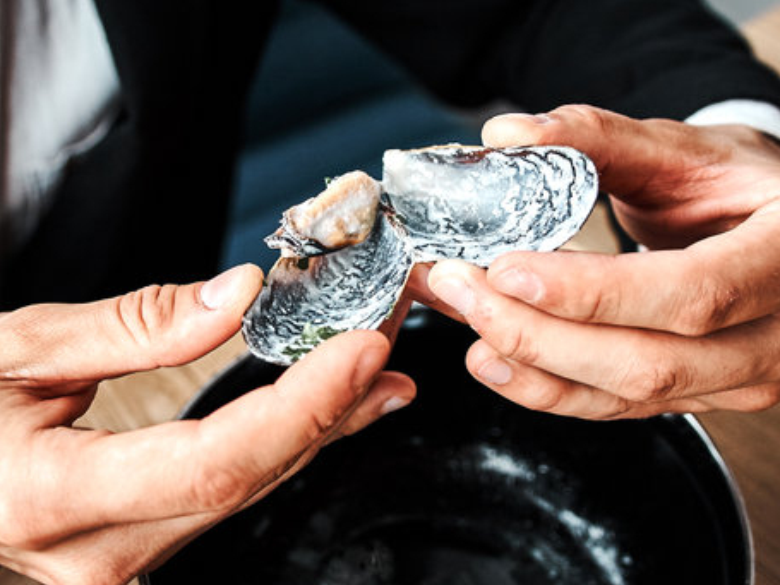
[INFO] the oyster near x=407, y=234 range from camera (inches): 14.7
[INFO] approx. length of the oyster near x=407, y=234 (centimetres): 12.2
